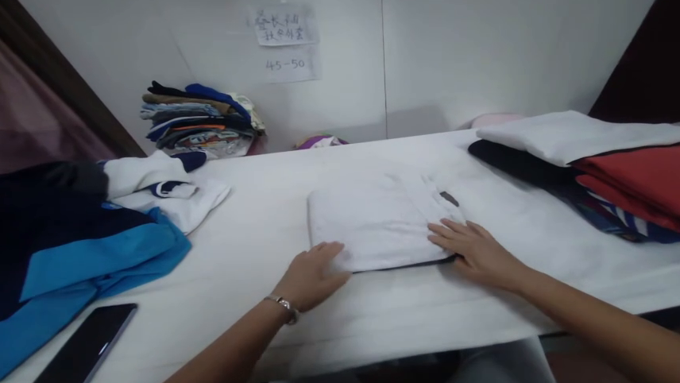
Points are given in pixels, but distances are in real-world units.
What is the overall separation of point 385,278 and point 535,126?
587mm

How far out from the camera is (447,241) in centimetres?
42.4

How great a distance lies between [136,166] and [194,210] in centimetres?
23.0

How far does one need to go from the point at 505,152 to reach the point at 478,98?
43.29 inches

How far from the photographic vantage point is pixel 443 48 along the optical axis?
1284mm

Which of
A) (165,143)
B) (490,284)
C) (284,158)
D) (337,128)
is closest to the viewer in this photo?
(490,284)

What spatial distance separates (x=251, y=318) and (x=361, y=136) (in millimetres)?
1463

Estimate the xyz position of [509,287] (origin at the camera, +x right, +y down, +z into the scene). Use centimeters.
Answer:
(23.4, 17.4, 35.0)

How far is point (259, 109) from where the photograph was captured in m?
1.36

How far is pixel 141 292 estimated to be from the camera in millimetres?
488

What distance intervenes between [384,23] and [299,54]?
0.48m

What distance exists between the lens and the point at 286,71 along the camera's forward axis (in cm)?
123.5

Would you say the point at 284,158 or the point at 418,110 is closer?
the point at 284,158

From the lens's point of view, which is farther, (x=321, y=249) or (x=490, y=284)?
(x=321, y=249)

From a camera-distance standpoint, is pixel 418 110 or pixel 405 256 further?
pixel 418 110

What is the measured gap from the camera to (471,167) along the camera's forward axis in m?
0.72

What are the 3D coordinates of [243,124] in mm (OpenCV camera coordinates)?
(-470, -437, 1189)

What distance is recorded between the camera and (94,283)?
48.2cm

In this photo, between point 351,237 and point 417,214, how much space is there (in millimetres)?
144

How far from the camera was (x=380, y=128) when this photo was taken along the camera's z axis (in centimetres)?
161.7

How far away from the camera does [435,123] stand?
5.530 ft

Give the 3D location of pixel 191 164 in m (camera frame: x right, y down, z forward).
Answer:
(-0.550, -0.136, 0.918)

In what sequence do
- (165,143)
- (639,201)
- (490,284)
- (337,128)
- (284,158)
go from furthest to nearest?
(337,128), (165,143), (284,158), (639,201), (490,284)
